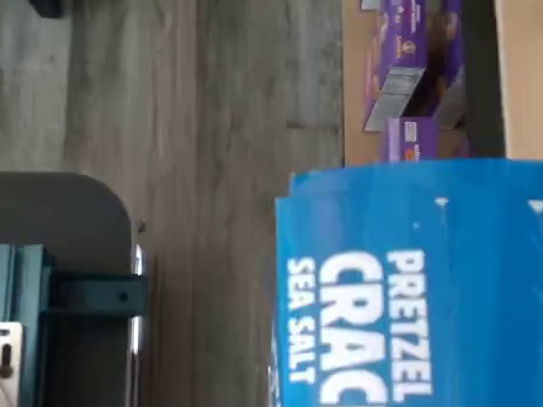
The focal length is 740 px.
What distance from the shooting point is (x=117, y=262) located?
76.4 cm

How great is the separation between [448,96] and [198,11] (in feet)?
1.516

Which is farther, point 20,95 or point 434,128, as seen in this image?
point 20,95

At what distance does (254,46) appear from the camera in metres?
1.227

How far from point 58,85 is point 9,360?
0.630m

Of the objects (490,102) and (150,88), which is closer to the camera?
(490,102)

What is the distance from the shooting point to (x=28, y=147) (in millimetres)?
1157

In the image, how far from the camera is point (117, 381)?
0.734m

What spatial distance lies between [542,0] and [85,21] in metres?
0.944

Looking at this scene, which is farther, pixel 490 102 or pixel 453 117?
pixel 453 117

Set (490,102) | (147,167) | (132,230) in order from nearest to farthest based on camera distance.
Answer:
(490,102), (132,230), (147,167)

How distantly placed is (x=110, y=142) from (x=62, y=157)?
0.075 meters

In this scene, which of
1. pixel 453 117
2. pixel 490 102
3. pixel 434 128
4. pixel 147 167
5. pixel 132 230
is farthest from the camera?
pixel 147 167

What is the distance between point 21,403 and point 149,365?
0.411 meters

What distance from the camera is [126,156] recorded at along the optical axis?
45.57 inches

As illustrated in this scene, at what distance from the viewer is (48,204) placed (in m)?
0.781

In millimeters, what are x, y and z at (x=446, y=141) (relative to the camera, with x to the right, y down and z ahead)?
(251, -89, 1067)

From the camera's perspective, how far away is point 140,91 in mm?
1195

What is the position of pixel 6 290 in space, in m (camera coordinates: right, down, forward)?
(-0.243, 0.080, 0.686)

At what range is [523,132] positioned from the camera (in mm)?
396

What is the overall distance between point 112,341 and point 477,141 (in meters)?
0.448

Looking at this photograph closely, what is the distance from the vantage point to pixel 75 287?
0.732 metres

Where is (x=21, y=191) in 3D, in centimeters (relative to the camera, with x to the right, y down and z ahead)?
(-26.0, -1.2, 78.3)
